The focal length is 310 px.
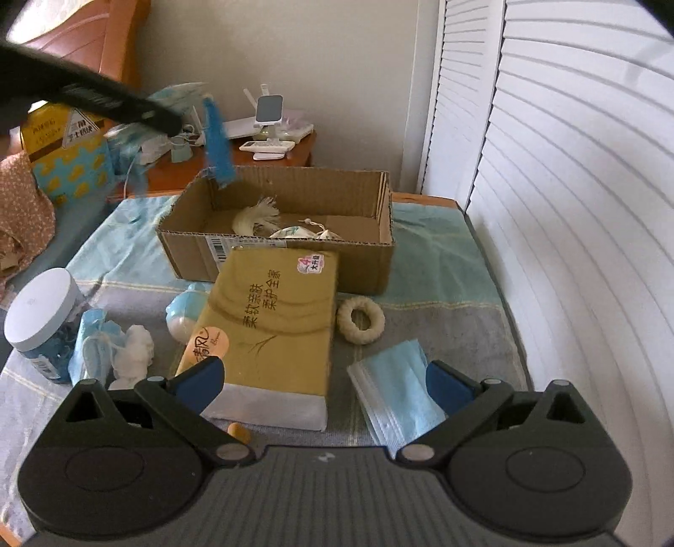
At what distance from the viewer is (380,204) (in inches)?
14.03

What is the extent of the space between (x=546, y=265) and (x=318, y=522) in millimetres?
290

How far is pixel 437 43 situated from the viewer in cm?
59.4

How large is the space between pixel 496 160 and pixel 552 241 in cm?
18.0

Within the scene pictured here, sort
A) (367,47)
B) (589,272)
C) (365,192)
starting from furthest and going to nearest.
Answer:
(367,47), (365,192), (589,272)

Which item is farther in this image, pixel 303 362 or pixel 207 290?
pixel 207 290

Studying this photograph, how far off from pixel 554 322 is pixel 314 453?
0.26 meters

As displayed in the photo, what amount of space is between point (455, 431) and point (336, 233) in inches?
12.75

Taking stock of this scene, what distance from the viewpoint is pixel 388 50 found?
0.68 meters

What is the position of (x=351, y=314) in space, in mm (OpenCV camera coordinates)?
(22, 24, 278)

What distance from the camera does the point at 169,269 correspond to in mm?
354

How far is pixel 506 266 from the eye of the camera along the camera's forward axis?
328 millimetres

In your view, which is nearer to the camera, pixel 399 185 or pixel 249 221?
pixel 249 221

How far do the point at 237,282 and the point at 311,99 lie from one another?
2.626 ft

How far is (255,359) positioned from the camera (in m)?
0.18

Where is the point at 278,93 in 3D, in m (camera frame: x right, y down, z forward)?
(-0.144, -0.588, 0.806)

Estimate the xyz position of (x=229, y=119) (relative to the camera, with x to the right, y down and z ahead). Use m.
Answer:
(-0.313, -0.543, 0.871)

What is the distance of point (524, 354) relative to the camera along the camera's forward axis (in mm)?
248

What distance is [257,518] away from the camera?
40mm

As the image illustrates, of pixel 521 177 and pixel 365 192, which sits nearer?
pixel 521 177

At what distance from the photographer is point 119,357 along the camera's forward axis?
0.21 metres

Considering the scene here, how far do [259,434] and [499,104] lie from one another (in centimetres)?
46.0

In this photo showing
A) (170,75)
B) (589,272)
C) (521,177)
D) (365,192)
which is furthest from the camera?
(170,75)
